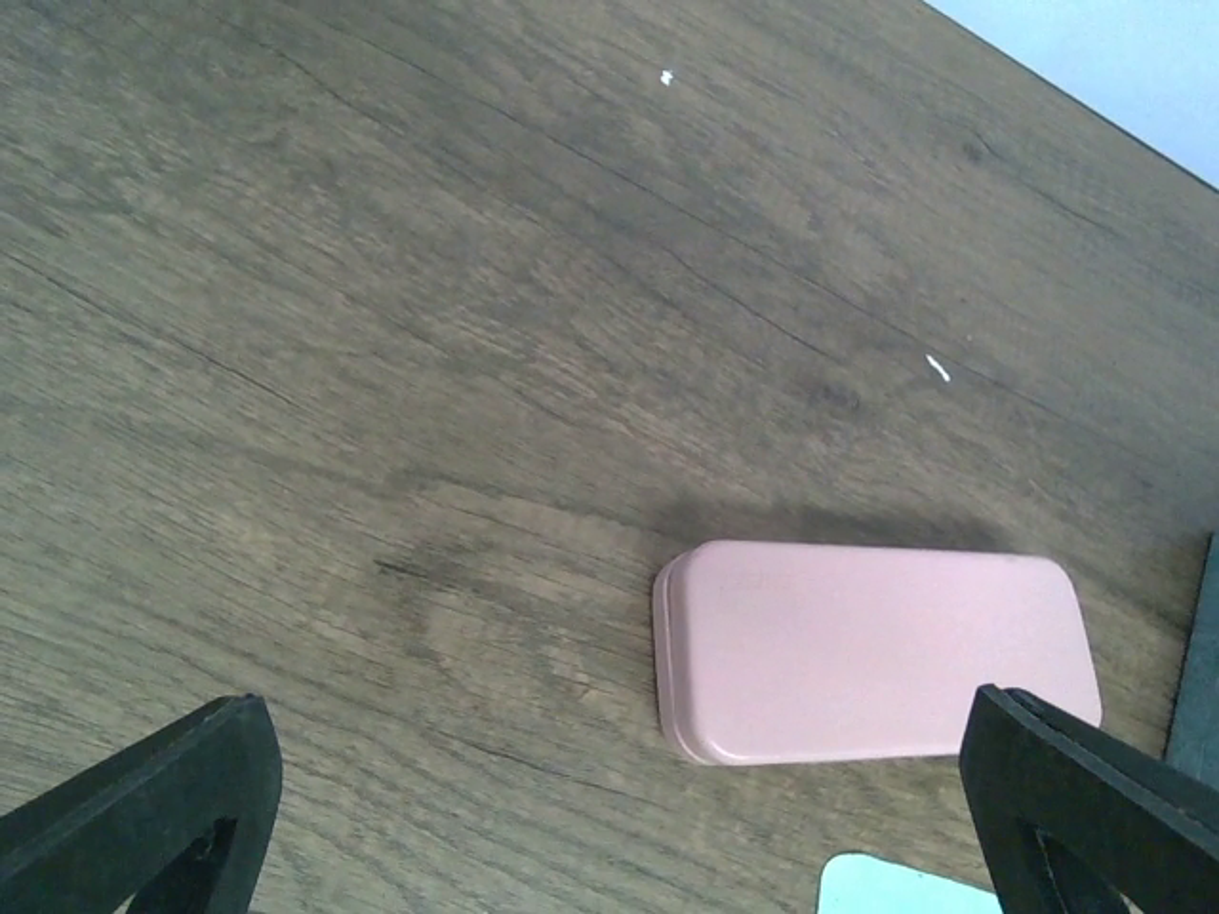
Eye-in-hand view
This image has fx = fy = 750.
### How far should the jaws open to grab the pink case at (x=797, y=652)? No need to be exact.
0.07 m

